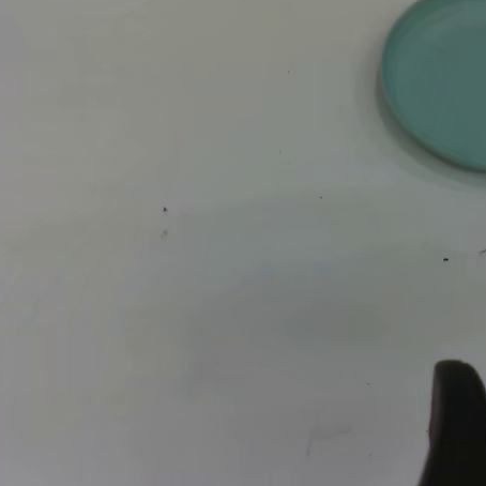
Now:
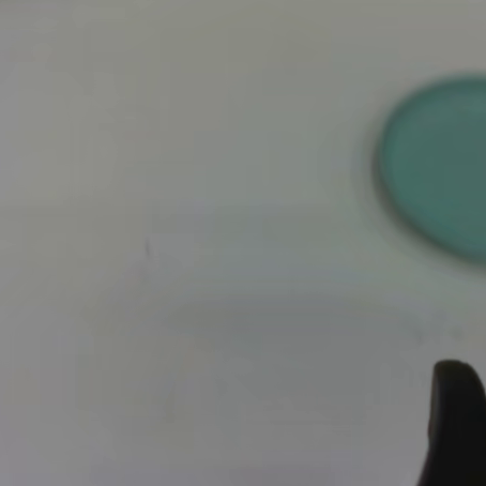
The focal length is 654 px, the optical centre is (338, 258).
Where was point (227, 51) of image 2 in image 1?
[218, 12]
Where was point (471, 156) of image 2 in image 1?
[477, 76]
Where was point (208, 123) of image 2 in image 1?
[209, 85]
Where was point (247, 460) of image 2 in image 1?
[294, 400]
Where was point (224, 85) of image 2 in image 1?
[219, 45]
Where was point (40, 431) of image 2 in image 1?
[92, 399]
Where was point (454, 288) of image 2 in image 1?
[477, 208]
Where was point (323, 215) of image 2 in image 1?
[335, 157]
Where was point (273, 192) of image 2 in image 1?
[282, 142]
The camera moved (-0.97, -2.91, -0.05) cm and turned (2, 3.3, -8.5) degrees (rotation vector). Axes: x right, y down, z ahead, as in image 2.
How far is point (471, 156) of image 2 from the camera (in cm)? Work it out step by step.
In image 1: (477, 76)
Lens distortion: small
Corrected for the turn = (477, 76) rotated by (-2, -3.3, 8.5) degrees = (460, 121)
Parallax in y = 121 - 156 = -35 px
Pixels from centre = 121 - 258 = -137 px
Depth = (focal length · move down - pixels from centre · move ahead) / parallax = (654 · (-2.91) - (-137) · (-0.05)) / (-35) = (-1903.14 - 6.85) / (-35) = -1909.99 / (-35) = 54.6 cm
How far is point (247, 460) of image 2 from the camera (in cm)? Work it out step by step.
In image 1: (294, 400)
Lens distortion: small
Corrected for the turn = (294, 400) rotated by (-2, -3.3, 8.5) degrees = (233, 414)
Parallax in y = 414 - 460 = -46 px
Pixels from centre = 414 - 258 = 156 px
Depth = (focal length · move down - pixels from centre · move ahead) / parallax = (654 · (-2.91) - 156 · (-0.05)) / (-46) = (-1903.14 - (-7.8)) / (-46) = -1895.34 / (-46) = 41.2 cm
